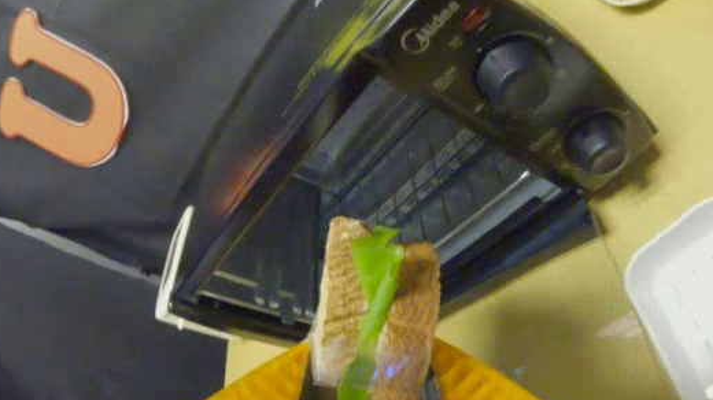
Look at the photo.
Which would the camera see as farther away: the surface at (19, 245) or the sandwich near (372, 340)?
The surface at (19, 245)

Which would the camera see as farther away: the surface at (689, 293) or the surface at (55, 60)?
The surface at (55, 60)

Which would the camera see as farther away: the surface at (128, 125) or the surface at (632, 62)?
The surface at (128, 125)

